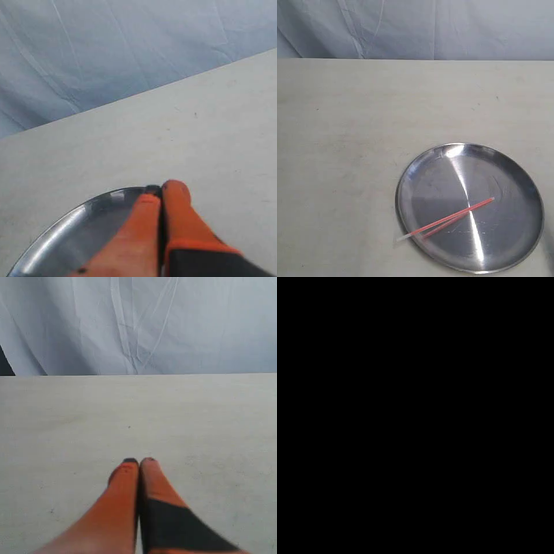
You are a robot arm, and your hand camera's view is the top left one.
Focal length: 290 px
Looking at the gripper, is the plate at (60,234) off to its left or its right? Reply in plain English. To center on the plate at (60,234), the arm must translate left.
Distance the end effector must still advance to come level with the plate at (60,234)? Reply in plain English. The fingertips would come level with the plate at (60,234) after a forward move of 9.0 inches.
